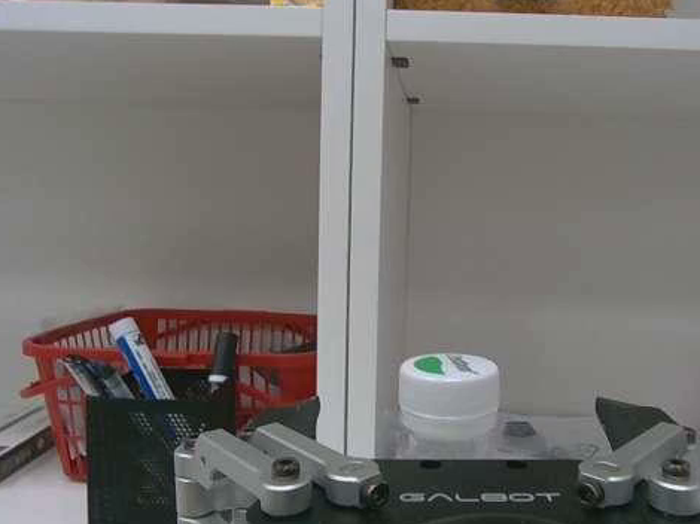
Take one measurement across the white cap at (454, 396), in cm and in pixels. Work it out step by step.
True size ≈ 3.3 cm
Edges: (399, 396), (499, 396)
Size in the image = 499 - 399 = 100 px
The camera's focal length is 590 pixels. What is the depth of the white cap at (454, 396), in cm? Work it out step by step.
Distance from the camera = focal length × true size / size in the image = 590 × 3.3 / 100 = 19.5 cm
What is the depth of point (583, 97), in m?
0.483
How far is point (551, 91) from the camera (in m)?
0.468
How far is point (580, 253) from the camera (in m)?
0.593
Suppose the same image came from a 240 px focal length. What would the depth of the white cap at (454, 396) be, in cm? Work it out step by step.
Distance from the camera = focal length × true size / size in the image = 240 × 3.3 / 100 = 7.9 cm
